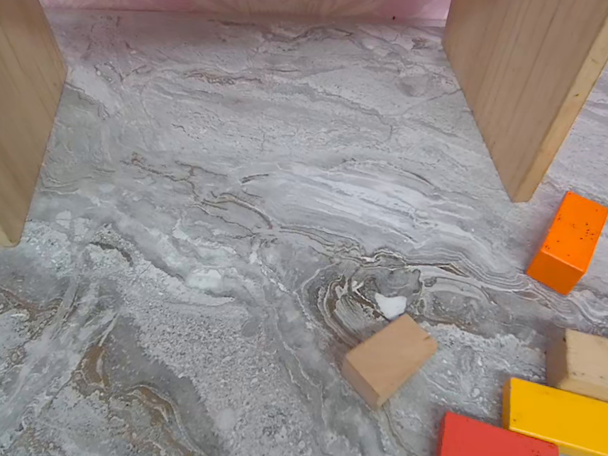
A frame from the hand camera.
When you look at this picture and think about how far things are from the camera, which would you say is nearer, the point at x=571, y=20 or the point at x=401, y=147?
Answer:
the point at x=571, y=20
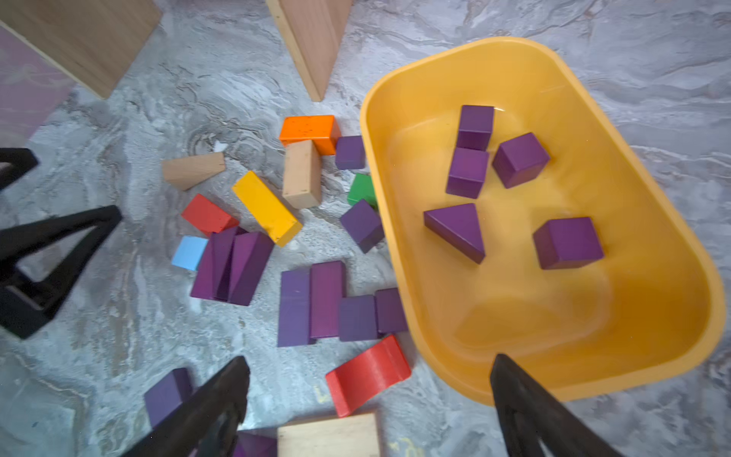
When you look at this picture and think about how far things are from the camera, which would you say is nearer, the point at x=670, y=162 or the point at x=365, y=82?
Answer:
the point at x=670, y=162
